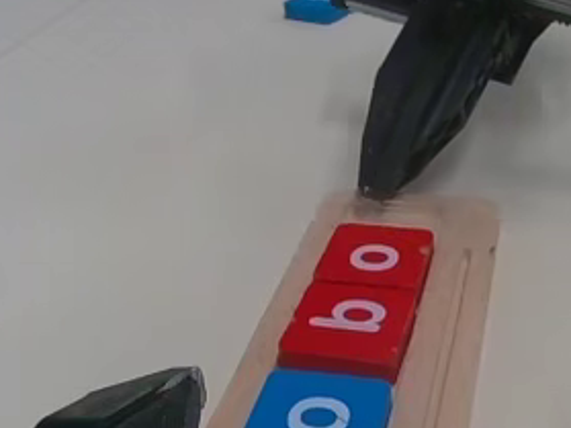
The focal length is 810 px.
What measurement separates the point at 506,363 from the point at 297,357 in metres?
0.05

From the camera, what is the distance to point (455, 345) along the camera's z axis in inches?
7.63

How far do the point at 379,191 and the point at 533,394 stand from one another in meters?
0.10

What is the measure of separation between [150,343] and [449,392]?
0.268 ft

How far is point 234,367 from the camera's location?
206 mm

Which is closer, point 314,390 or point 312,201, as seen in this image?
point 314,390

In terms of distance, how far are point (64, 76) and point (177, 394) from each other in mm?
324

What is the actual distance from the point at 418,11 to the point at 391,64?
0.077ft

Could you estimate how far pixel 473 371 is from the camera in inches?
7.31

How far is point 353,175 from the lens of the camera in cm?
28.6

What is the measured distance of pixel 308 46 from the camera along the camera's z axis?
412mm

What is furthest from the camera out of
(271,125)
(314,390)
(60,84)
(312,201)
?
(60,84)

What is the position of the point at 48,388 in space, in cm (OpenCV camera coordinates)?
(-5.8, 4.4, 20.7)

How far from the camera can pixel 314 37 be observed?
1.381ft

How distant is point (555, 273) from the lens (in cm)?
22.7

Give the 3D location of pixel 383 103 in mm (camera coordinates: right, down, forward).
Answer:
(33, -36, 271)

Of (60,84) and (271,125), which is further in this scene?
(60,84)

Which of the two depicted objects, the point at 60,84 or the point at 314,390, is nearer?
the point at 314,390

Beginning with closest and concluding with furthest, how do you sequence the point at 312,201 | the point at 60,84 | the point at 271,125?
the point at 312,201 → the point at 271,125 → the point at 60,84

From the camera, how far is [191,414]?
10.3 centimetres

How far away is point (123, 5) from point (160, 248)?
275mm

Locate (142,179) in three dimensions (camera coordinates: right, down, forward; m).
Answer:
(-0.049, -0.011, 0.299)

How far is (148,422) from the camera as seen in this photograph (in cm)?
8.8
